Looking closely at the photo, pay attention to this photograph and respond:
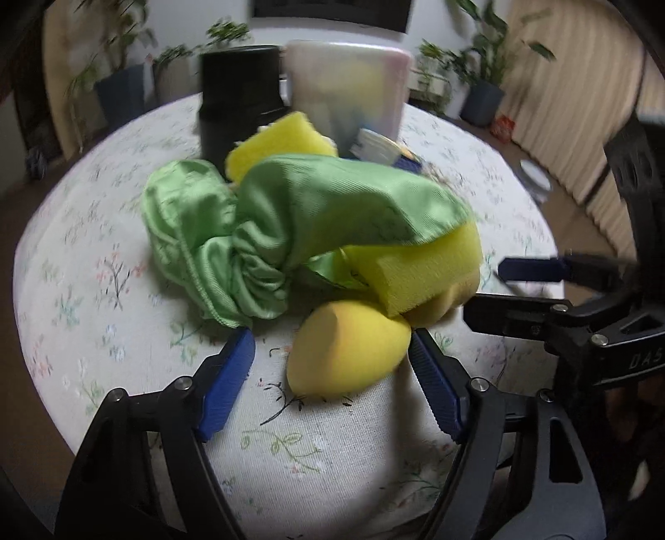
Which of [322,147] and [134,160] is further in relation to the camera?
[134,160]

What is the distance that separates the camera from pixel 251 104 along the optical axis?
153 millimetres

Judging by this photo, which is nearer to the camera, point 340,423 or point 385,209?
point 385,209

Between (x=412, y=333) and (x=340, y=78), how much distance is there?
0.580ft

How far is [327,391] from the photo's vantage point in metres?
0.09

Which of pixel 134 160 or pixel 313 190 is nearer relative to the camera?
pixel 313 190

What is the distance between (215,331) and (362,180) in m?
0.10

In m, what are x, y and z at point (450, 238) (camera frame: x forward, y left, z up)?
(0.082, -0.042, 0.009)

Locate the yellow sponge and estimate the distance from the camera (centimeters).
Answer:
(347, 353), 8.4 centimeters

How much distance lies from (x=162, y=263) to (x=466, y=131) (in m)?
2.49

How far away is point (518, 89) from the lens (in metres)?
1.70

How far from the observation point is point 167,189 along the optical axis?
0.10 metres

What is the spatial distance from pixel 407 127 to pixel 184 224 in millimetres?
358

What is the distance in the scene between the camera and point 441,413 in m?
0.07

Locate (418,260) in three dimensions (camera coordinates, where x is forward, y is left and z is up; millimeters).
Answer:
(85, -30, 2)

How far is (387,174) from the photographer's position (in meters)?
0.08

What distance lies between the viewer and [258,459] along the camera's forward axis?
3.24 inches

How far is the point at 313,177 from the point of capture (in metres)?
0.07
